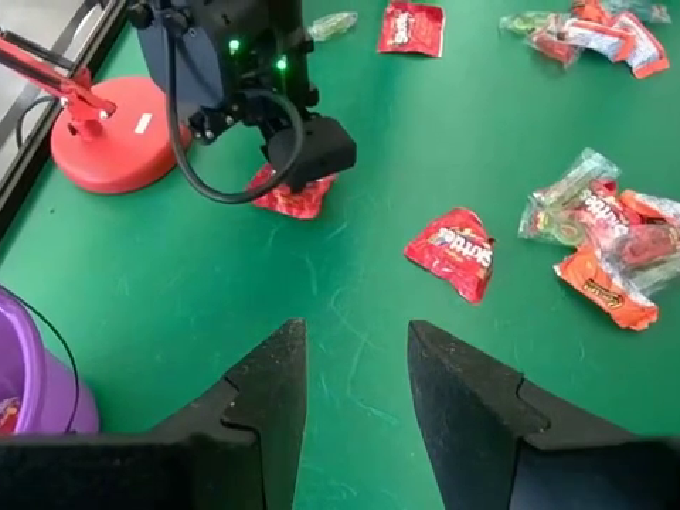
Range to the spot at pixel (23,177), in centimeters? 45.9
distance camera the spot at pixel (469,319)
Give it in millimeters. 387
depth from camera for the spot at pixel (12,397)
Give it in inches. 13.9
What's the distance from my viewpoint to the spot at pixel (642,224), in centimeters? 40.4
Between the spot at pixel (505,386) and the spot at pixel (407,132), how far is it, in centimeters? 43.9
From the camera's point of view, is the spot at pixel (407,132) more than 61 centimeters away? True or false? false
